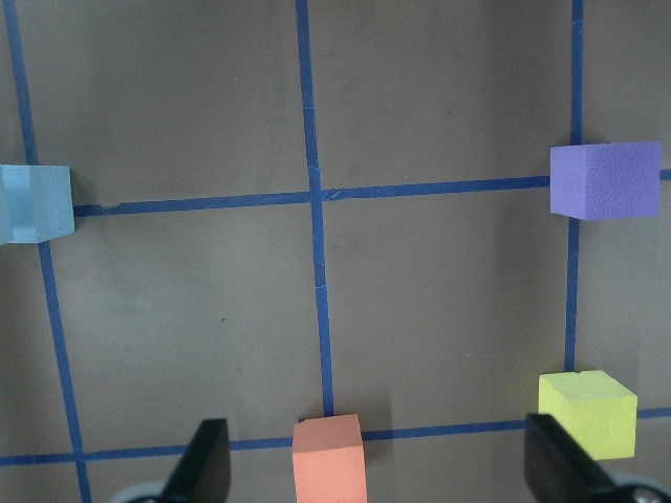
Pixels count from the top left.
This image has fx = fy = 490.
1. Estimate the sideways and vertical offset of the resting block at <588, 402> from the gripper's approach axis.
The in-plane displacement from the gripper axis to the resting block at <588, 402> amounts to 20.3 centimeters to the right and 10.0 centimeters down.
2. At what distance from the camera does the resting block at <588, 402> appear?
The resting block at <588, 402> sits about 41.7 centimeters away.
